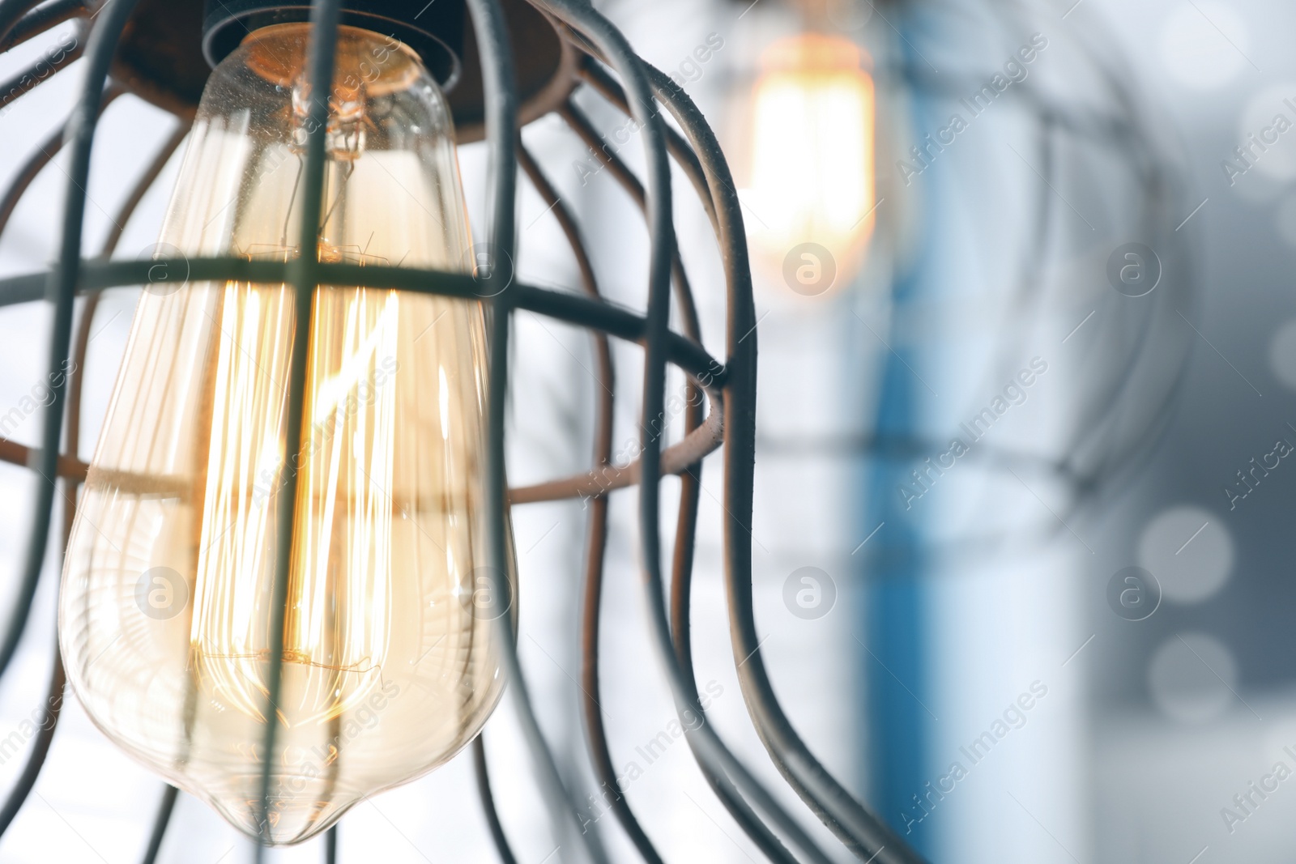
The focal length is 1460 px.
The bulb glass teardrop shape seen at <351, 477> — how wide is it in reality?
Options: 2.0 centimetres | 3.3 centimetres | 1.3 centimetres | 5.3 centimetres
5.3 centimetres
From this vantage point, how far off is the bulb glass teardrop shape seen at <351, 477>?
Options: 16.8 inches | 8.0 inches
8.0 inches
